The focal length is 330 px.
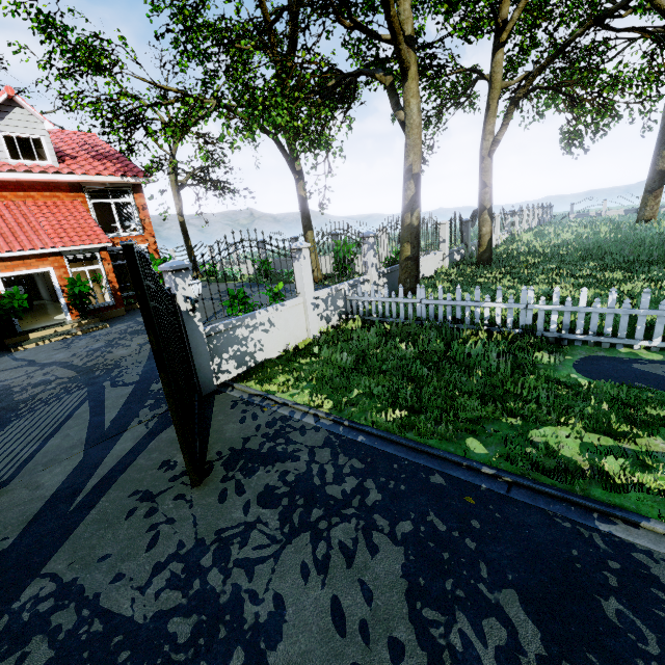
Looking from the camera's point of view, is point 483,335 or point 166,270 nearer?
point 166,270

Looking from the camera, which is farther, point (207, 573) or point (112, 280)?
point (112, 280)

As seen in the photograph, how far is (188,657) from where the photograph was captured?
245 cm

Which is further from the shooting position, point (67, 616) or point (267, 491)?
point (267, 491)

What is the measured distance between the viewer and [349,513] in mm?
3514

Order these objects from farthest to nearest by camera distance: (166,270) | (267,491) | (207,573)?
(166,270)
(267,491)
(207,573)

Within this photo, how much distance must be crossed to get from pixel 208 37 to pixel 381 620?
22001 mm

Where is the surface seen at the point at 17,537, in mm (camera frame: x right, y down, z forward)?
(-3492, 2272, 3682)

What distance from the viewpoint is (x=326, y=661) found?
2.34 m

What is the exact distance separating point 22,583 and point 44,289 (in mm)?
24410

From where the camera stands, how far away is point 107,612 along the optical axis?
2.81 meters

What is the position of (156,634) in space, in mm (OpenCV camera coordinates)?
(-1384, 2372, 2613)

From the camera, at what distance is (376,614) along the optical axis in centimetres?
258

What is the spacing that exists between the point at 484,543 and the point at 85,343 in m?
13.1

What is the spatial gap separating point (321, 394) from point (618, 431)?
4.25m

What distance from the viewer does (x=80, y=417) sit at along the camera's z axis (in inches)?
247

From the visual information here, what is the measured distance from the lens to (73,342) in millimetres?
11820

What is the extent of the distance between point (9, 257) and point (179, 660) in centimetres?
1582

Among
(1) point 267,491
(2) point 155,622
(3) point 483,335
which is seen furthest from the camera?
(3) point 483,335

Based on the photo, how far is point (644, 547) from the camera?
2.88 meters

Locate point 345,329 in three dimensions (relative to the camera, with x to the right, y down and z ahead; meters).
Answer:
(0.36, -0.07, 9.15)

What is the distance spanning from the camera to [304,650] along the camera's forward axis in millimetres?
2406

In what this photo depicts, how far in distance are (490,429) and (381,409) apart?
163 centimetres
